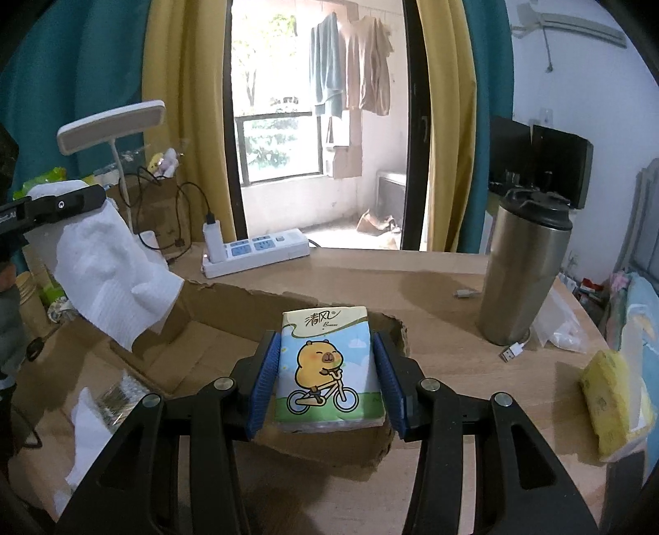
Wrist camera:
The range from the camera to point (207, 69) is 38.4 centimetres.
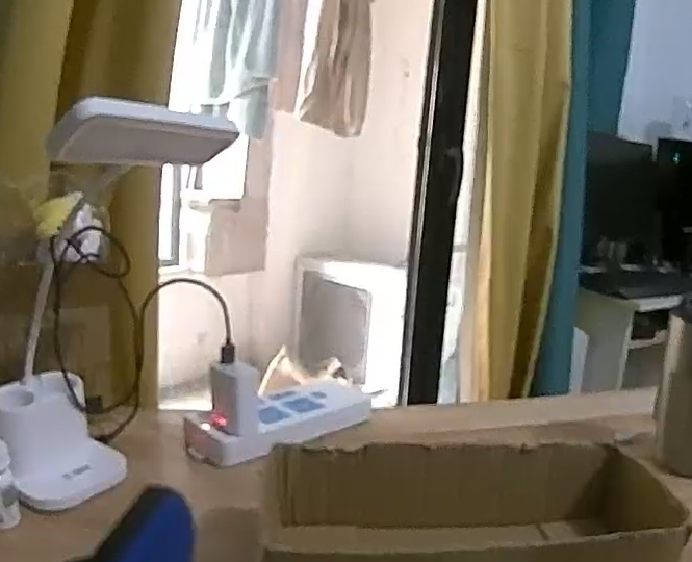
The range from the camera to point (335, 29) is 179.9 centimetres.
